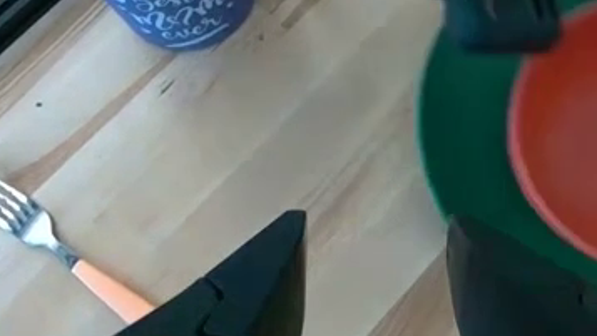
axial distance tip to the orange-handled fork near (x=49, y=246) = 21.6 cm
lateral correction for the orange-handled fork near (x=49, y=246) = left: 20.2 cm
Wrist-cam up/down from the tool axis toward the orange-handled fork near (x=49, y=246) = down
